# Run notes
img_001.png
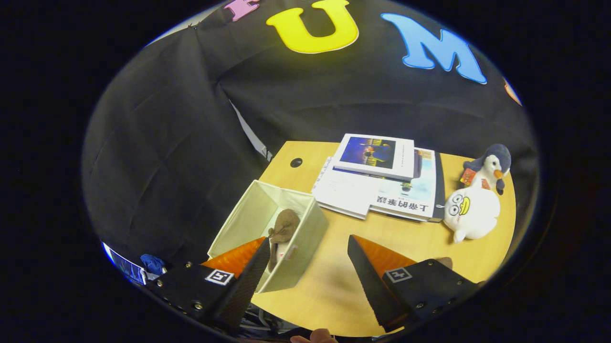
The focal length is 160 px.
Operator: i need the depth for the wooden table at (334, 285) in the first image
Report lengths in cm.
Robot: Estimated at 29.9 cm.
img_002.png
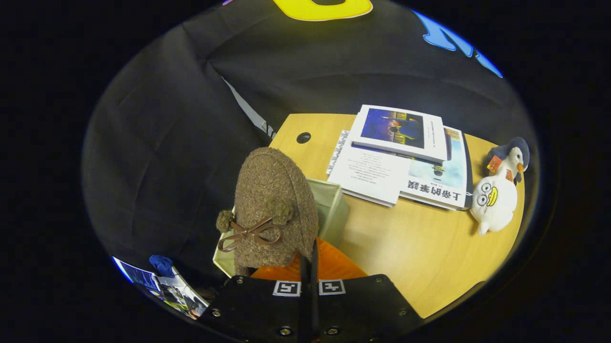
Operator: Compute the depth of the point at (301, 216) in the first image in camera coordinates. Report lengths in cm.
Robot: It's about 46.1 cm away.
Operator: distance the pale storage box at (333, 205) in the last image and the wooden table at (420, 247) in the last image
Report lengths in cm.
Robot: Close to 26.6 cm.
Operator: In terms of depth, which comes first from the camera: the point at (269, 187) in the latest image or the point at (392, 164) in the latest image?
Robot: The point at (269, 187) in the latest image.
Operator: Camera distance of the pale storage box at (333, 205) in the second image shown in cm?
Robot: Depth: 23.0 cm.
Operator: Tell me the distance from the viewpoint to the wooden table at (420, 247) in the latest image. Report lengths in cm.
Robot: The depth is 26.6 cm.
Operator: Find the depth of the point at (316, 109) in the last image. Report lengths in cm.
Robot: Estimated at 64.9 cm.
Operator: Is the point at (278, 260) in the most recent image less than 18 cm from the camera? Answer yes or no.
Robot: yes
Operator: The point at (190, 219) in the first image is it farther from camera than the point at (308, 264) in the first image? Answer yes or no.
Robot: yes
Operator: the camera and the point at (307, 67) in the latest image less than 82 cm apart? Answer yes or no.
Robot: yes
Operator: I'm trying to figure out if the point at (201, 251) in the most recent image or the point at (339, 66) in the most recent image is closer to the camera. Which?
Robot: The point at (339, 66) in the most recent image is closer to the camera.
